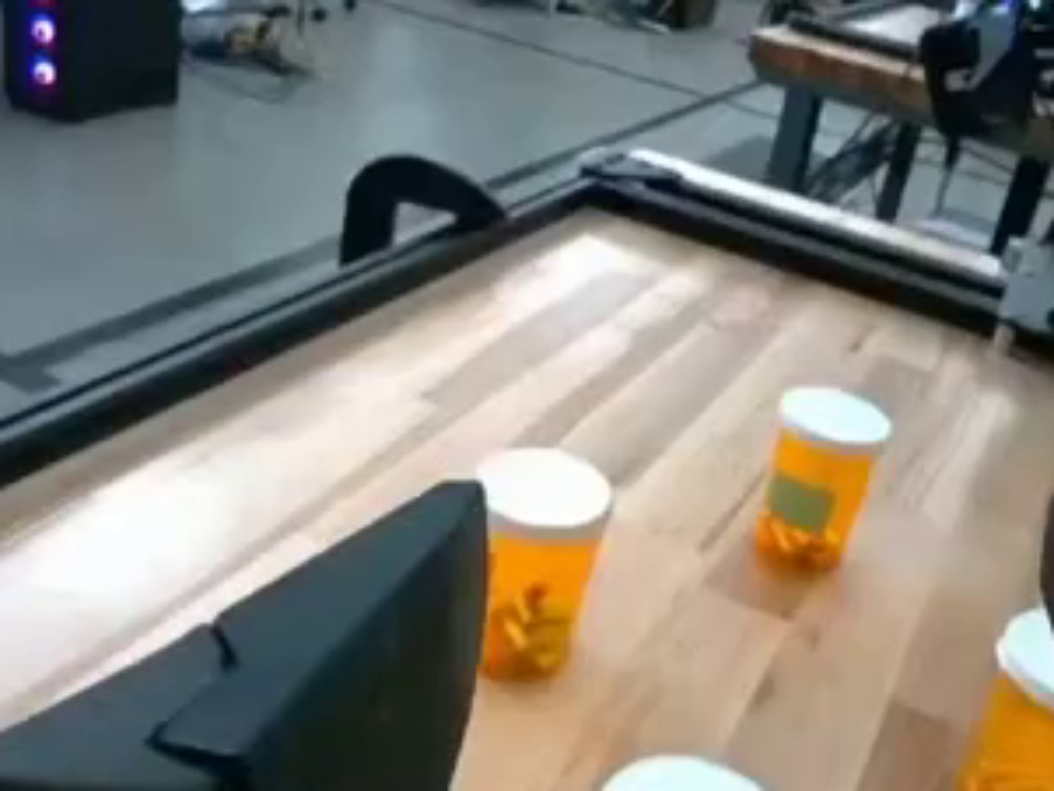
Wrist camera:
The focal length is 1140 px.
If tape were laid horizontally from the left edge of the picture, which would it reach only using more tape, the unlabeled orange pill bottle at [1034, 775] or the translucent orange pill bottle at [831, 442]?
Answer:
the unlabeled orange pill bottle
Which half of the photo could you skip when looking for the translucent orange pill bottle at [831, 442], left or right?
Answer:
left
